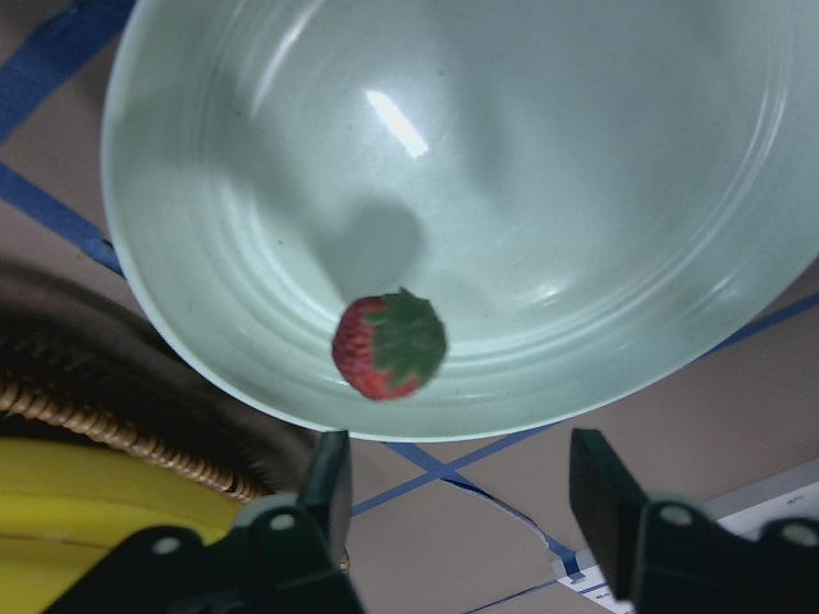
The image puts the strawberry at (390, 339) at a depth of 0.163 m.
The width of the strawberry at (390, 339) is 0.032 m.
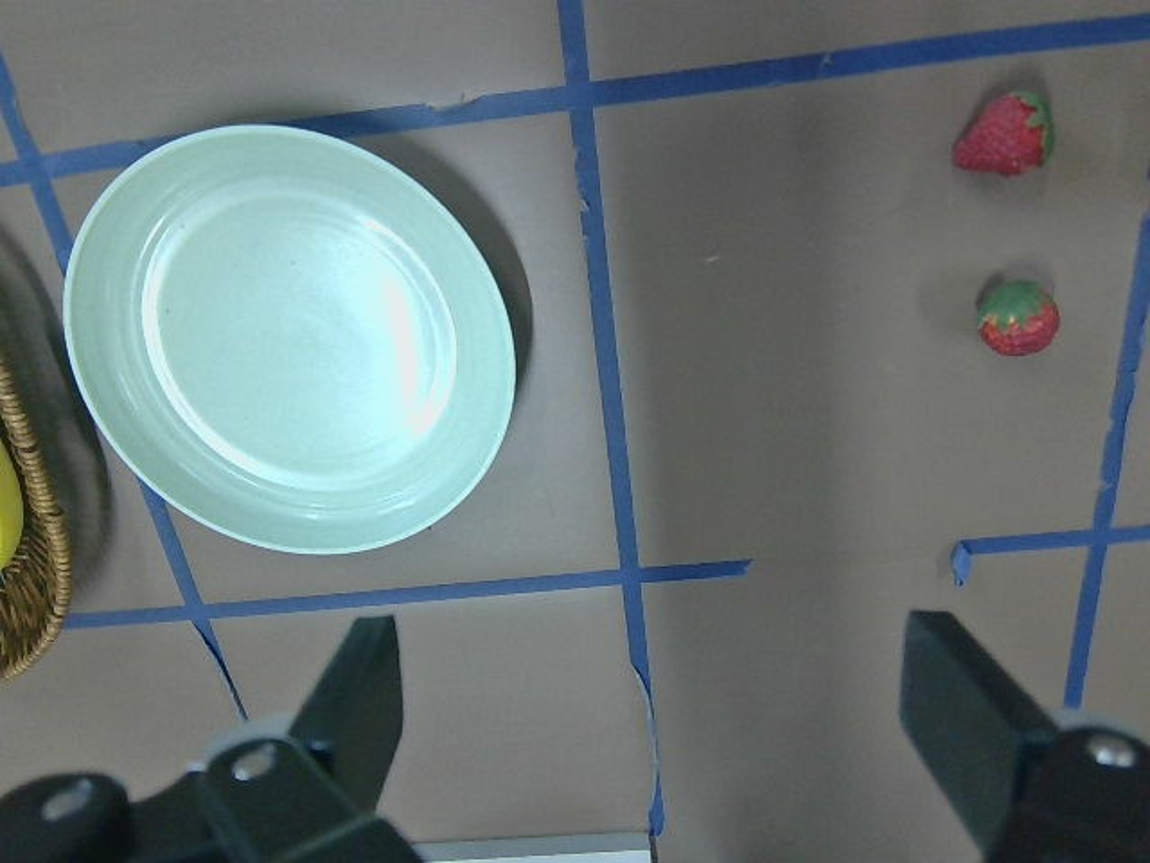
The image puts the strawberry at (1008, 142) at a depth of 0.319 m.
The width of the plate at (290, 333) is 0.195 m.
